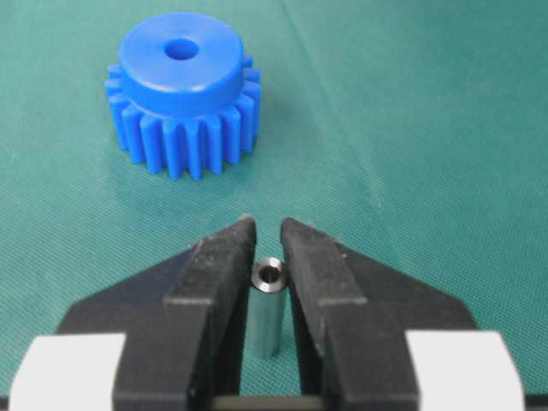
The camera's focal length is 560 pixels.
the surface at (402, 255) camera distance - 9 inches
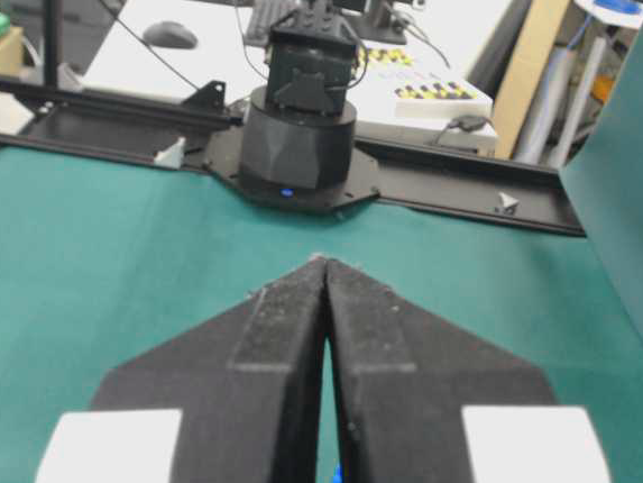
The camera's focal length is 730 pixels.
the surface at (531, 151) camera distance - 100 inches
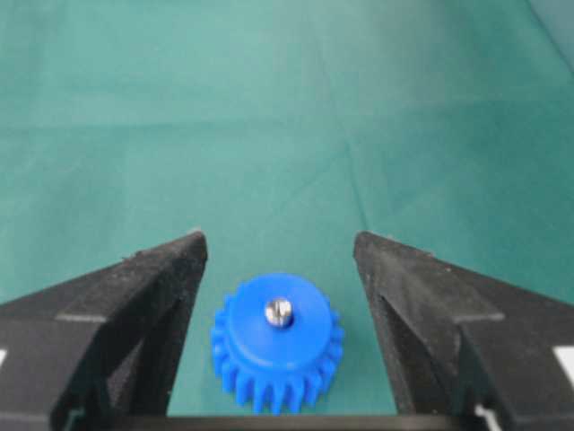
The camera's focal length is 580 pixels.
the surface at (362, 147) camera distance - 16 inches
